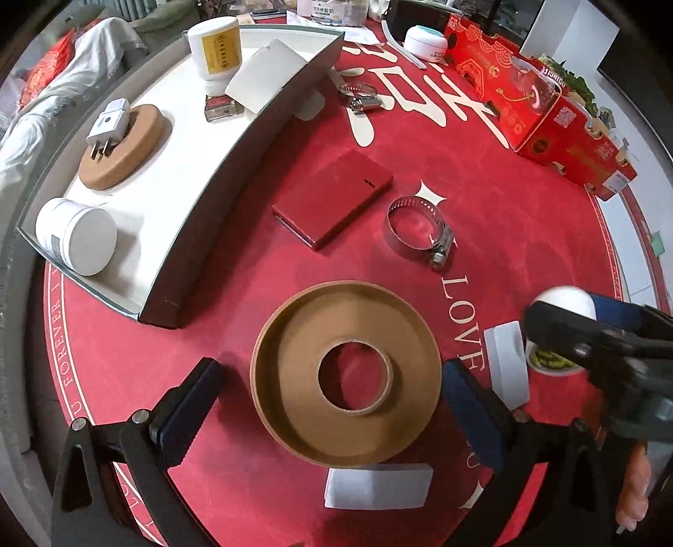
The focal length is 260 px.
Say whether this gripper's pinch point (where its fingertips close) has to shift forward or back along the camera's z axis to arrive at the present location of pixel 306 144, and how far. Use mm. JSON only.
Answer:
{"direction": "forward", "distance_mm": 27}

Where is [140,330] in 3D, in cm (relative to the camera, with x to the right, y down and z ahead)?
(-10.3, 2.3, 11.2)

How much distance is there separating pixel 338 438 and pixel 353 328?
0.052 m

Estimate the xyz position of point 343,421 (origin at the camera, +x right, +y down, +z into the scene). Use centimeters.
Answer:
(0.6, 5.9, 10.4)

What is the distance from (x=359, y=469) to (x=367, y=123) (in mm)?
223

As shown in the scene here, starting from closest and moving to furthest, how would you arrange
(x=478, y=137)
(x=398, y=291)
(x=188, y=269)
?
(x=188, y=269) → (x=398, y=291) → (x=478, y=137)

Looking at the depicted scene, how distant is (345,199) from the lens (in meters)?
0.133

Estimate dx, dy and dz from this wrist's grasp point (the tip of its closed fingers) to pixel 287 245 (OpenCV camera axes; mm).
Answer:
(-22, -57, 2)

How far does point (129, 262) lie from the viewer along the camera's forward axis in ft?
0.384

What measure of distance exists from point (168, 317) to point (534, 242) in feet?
0.797

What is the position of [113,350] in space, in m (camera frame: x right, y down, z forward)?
(-0.124, 0.036, 0.106)

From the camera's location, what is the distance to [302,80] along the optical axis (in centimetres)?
13.4

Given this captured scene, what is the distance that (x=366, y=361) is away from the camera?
4.63 inches

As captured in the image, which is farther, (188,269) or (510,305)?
(510,305)

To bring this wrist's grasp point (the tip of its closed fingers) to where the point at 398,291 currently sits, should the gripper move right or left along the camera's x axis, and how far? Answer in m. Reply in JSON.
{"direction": "right", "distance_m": 0.035}

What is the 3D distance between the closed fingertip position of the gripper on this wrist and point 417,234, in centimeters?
8.3

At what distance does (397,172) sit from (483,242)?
0.240ft

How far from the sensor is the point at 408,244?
0.138 metres

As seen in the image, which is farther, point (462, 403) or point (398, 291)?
point (398, 291)

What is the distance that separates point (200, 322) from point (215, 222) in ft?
0.169

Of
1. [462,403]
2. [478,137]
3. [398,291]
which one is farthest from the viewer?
[478,137]

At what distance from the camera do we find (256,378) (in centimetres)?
9.8

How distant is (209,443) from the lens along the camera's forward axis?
3.90 inches

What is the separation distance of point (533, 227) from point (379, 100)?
0.163 m

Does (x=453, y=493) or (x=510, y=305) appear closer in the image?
(x=453, y=493)

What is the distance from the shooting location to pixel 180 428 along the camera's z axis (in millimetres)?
67

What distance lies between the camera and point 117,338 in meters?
0.109
